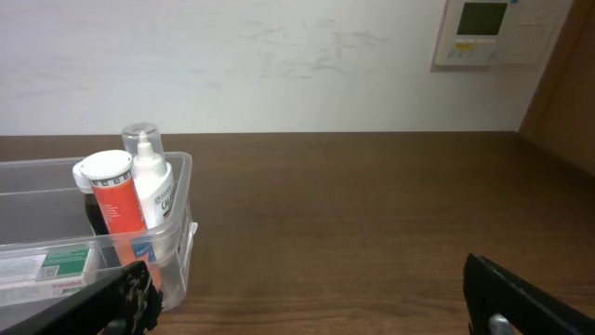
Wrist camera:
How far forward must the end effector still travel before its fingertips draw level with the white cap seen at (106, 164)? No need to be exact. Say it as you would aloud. Thirteen centimetres.
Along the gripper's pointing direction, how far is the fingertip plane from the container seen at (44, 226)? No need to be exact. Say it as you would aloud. Twenty centimetres.
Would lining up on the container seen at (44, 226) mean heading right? No.
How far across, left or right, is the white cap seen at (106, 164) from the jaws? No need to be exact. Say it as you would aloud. Left: fourteen centimetres.
